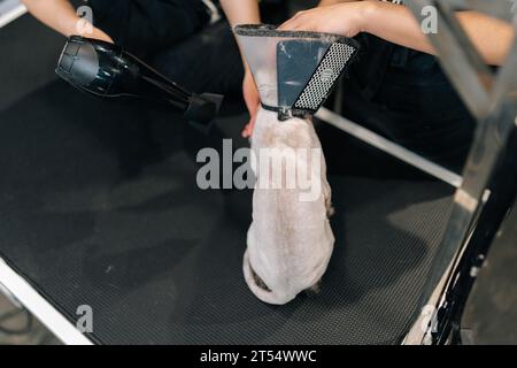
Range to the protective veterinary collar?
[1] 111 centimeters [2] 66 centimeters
[1]
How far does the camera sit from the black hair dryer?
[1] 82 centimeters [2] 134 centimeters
[2]
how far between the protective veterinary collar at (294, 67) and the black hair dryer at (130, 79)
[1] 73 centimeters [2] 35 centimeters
[2]
